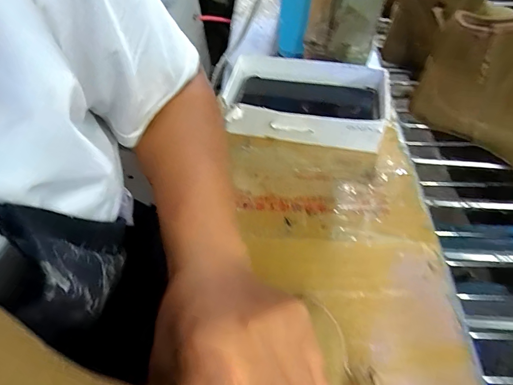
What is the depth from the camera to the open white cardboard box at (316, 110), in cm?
42.2
